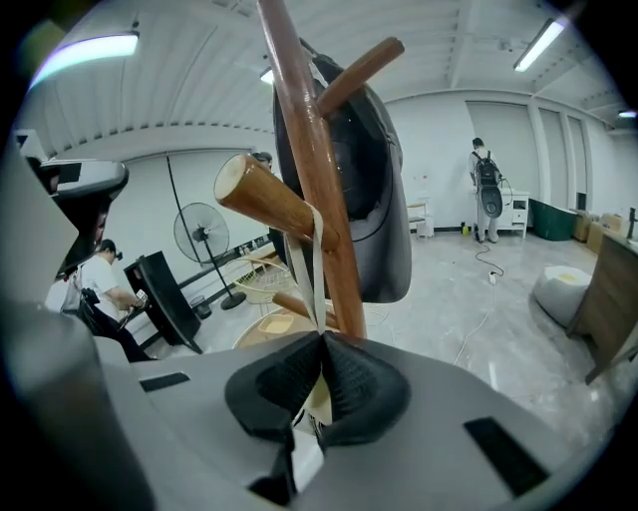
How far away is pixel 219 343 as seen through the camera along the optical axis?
181.7 centimetres

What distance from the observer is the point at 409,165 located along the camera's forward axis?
3.77 m

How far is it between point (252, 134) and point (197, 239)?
387.5cm

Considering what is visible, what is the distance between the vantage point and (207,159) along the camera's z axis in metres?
3.26

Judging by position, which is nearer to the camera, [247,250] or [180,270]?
[180,270]

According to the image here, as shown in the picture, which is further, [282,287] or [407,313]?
[282,287]

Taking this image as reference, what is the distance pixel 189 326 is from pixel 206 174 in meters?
3.90

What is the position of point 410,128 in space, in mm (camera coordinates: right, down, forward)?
(2683, -3789, 3251)

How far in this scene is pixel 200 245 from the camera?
8.488 ft

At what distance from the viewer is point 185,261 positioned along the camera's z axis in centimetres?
294.3

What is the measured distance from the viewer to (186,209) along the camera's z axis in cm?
223.8

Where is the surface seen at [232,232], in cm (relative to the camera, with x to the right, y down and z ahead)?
(-264.7, -75.3, 422.6)

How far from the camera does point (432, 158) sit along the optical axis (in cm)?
333.1

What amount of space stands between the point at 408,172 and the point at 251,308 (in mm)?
5486

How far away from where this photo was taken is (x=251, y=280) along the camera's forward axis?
3829mm

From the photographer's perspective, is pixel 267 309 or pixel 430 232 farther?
pixel 430 232

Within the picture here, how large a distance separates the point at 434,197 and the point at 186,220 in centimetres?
632.8
